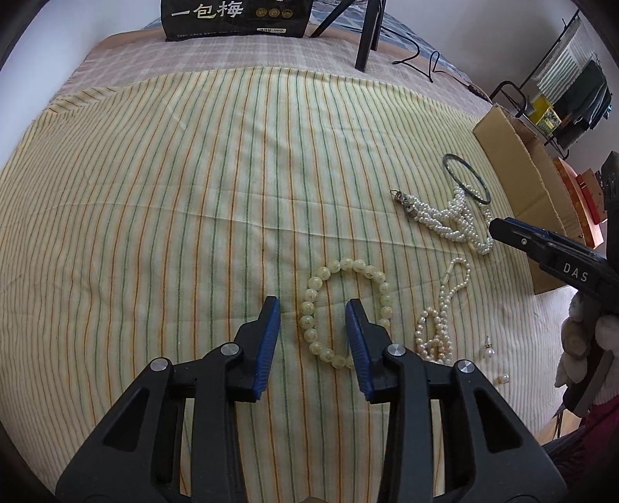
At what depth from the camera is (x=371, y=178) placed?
6.74 inches

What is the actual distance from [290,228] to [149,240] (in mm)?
85

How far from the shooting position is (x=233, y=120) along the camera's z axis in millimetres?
164

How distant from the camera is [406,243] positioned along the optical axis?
0.511 feet

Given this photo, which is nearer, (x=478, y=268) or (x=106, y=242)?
(x=106, y=242)

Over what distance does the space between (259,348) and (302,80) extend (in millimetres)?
250

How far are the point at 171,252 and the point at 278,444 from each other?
0.12 meters

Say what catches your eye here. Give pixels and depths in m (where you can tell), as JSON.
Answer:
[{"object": "cream bead bracelet", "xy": [341, 309]}, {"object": "pale fuzzy glove", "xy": [580, 336]}, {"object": "striped cloth", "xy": [193, 185], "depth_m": 0.135}, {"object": "thin pearl strand", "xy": [441, 309]}]

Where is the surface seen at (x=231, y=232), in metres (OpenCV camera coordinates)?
(-0.045, -0.007, 0.131)

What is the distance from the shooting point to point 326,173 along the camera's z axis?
163mm

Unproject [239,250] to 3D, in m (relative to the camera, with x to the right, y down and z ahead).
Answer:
(-0.039, 0.003, 0.128)

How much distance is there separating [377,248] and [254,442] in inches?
5.42

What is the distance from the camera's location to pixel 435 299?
0.15 m

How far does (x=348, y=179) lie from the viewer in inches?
6.52

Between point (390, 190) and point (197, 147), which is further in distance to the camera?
point (390, 190)

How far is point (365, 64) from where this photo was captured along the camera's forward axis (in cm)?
26.9

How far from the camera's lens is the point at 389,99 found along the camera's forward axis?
23.4 centimetres

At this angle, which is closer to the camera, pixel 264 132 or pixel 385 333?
pixel 385 333
